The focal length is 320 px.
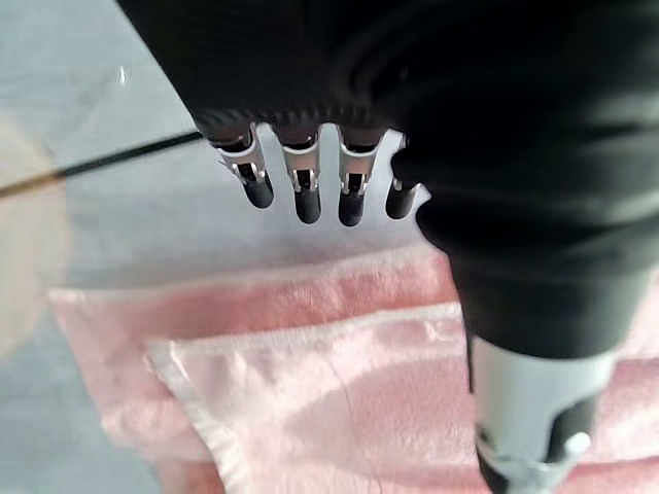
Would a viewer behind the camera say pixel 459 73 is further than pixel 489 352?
No

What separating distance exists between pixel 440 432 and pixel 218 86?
24.2cm

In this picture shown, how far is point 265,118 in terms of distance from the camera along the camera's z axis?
0.09 meters

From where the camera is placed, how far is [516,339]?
0.06 m

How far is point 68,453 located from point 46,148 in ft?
0.96

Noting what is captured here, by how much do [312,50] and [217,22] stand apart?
18mm

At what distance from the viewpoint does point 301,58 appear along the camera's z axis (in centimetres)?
6.4

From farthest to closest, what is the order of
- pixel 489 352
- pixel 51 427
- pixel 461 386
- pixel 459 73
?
pixel 51 427 > pixel 461 386 > pixel 489 352 > pixel 459 73

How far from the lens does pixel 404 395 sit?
0.765 ft

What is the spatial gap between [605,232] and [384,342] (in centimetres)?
19.2

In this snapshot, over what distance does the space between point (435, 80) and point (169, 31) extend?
2.07 inches

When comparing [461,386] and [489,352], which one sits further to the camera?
[461,386]

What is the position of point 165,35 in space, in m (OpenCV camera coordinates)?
(-0.034, -0.046, 0.065)

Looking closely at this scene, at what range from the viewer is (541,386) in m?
0.06

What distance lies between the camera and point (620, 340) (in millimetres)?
58

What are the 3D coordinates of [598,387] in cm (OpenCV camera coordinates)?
(5.2, 2.4, 6.4)

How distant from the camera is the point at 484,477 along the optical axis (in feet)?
0.31

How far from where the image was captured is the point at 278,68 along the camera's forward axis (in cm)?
6.7

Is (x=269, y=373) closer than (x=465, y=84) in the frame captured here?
No

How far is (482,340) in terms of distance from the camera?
0.228 ft

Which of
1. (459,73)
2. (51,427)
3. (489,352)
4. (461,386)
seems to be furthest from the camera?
(51,427)

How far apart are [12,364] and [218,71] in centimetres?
36.5

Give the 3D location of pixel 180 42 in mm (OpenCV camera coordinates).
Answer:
(-32, -45, 65)
